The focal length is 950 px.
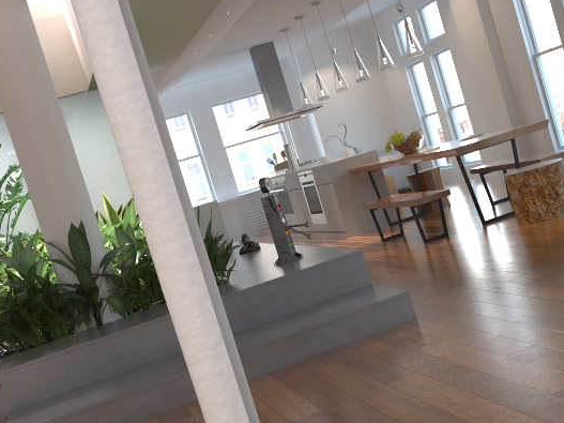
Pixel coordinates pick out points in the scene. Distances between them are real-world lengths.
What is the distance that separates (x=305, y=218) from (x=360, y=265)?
20.6 ft

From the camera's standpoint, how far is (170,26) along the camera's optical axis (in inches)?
300

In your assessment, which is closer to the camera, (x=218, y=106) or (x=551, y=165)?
(x=551, y=165)

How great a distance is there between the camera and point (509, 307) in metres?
4.53

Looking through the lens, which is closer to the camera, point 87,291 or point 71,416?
point 71,416

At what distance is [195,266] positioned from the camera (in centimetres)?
191

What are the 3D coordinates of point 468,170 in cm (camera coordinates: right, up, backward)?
(260, 57, -1308)

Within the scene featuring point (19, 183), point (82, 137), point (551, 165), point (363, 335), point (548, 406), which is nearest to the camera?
point (548, 406)

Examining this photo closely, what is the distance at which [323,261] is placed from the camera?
18.1 feet

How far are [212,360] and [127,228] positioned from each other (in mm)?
4237

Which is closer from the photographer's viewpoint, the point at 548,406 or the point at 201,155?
the point at 548,406

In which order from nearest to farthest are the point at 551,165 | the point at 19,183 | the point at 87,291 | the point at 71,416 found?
the point at 71,416 → the point at 87,291 → the point at 551,165 → the point at 19,183

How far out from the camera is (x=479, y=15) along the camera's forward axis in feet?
36.7

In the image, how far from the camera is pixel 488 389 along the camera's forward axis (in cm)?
337

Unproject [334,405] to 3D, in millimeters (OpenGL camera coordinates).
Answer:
(212, -778, -3812)

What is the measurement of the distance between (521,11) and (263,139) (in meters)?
5.61

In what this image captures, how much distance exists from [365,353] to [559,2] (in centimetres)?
643

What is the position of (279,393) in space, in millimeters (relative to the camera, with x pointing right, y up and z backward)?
(-7, -820, -4298)

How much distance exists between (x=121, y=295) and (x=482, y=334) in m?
2.40

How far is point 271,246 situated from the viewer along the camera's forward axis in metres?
7.60

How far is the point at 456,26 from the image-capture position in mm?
11838

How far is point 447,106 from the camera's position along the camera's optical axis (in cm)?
1322

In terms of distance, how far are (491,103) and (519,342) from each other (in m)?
8.07
